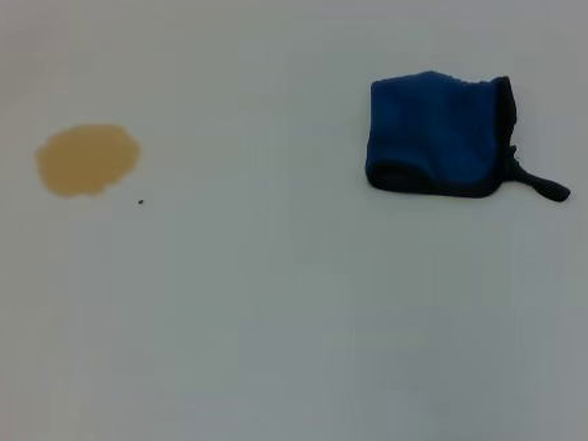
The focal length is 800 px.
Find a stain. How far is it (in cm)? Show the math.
Pixel: (88, 159)
Endpoints: (39, 170), (140, 147)
Size in the image = sqrt((140 - 39)**2 + (170 - 147)**2) = 104 px
Actual size ~ 7.7 cm
Depth = focal length * actual size / size in the image = 800 * 7.7 / 104 = 59.2 cm
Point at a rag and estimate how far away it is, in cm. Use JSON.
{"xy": [440, 135], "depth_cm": 61.2}
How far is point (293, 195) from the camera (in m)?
0.601
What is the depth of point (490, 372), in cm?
52.6
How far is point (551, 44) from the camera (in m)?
0.681
